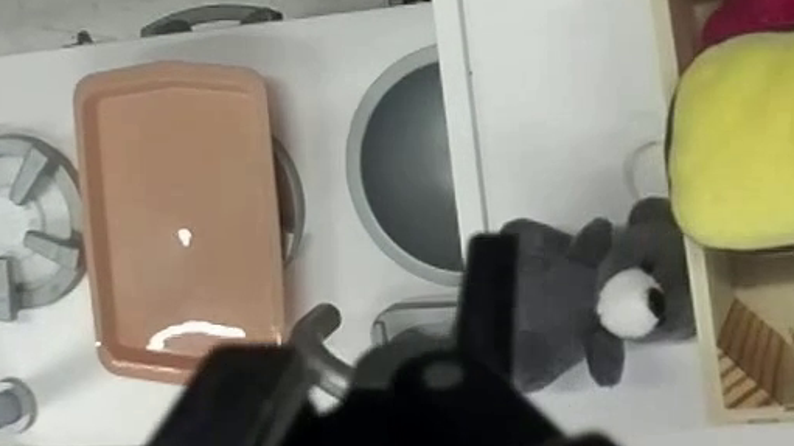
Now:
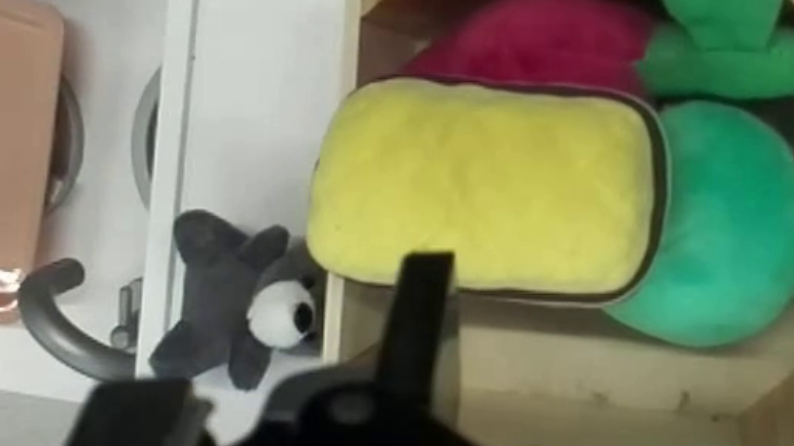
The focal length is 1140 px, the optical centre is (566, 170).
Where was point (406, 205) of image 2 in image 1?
[786, 162]
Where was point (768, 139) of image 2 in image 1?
out of view
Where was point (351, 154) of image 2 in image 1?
[716, 122]
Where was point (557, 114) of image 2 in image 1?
out of view
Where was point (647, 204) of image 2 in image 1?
out of view
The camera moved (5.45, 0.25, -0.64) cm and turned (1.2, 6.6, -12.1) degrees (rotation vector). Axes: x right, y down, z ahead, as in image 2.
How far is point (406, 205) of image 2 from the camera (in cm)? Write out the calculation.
Same point in image 1: (786, 162)
Lens distortion: small
Corrected for the turn = (786, 162) rotated by (-1.2, -6.6, 12.1) degrees = (648, 218)
Parallax in x = 648 − 406 = 242 px
Pixels from centre = 648 − 566 = 82 px
Depth = (focal length × move right − pixels from centre × move ahead) / parallax = (1140 × 5.45 − 82 × (-0.64)) / 242 = (6213 − (-52.48)) / 242 = 6265.48 / 242 = 25.9 cm
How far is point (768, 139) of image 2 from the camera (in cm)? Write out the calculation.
Same point in image 1: out of view, so can't triangulate
Depth ≈ 29.1 cm
